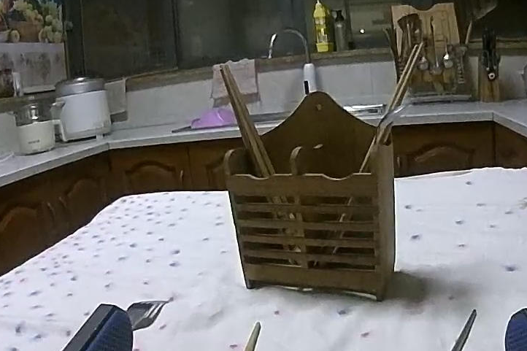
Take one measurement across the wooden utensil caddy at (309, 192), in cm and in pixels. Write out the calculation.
Actual size: about 18.8 cm
Edge pixels: (308, 96), (310, 287)
Apparent size = sqrt((310 - 308)^2 + (287 - 96)^2) = 191 px
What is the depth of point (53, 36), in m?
2.140
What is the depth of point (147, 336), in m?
0.352
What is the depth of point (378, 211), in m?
0.378
